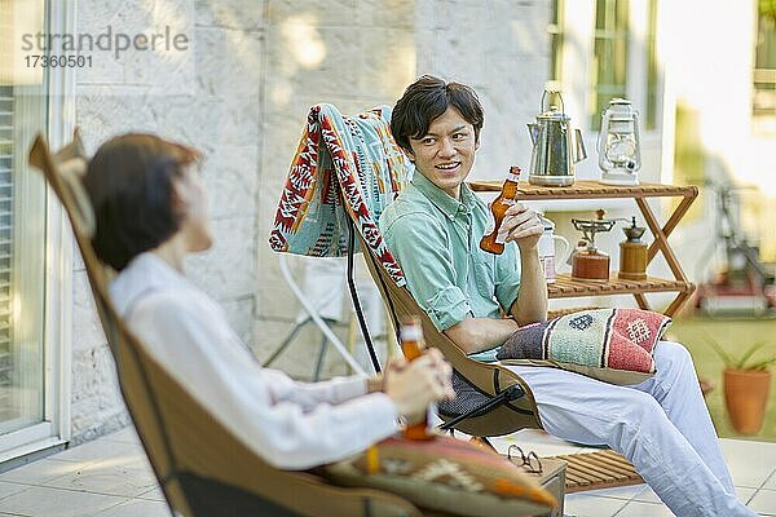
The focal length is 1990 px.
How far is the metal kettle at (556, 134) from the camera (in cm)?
616.0
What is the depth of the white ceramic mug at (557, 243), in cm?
608.4
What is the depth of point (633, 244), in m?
6.367
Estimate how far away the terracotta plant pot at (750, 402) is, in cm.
798.3
